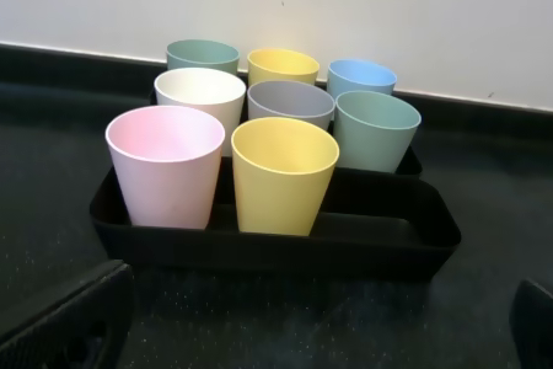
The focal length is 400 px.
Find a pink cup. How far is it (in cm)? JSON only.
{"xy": [165, 138], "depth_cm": 29.2}
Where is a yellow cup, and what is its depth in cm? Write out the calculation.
Location: (284, 155)
Endpoints: (279, 232), (286, 118)
Size in pixels = √((286 − 279)² + (232 − 118)²) = 114 px
Physical size ≈ 8.4 cm
Distance = focal length × physical size / size in pixels = 400 × 8.4 / 114 = 29.5 cm
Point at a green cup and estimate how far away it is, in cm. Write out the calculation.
Location: (194, 47)
Endpoints: (166, 53), (238, 58)
Size in pixels = √((238 − 166)² + (58 − 53)²) = 72 px
Physical size ≈ 7.3 cm
Distance = focal length × physical size / size in pixels = 400 × 7.3 / 72 = 40.6 cm
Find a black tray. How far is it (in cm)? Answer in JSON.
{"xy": [391, 218], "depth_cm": 35.7}
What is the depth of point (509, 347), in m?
0.27
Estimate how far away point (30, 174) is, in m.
0.34
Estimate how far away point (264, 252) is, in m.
0.27
